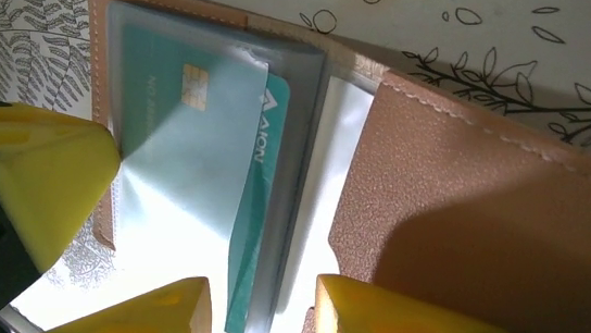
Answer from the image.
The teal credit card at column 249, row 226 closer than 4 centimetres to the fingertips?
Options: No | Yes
Yes
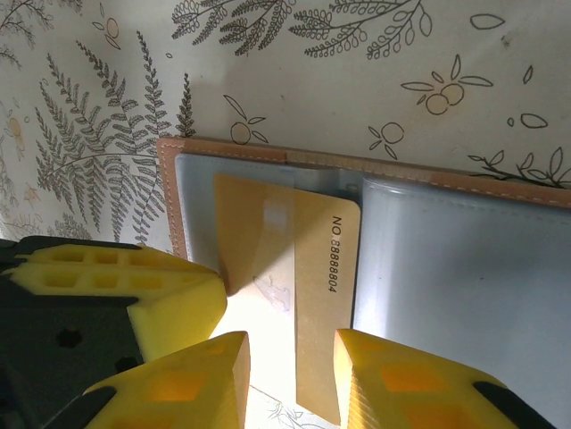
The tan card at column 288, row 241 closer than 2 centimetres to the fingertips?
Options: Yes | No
No
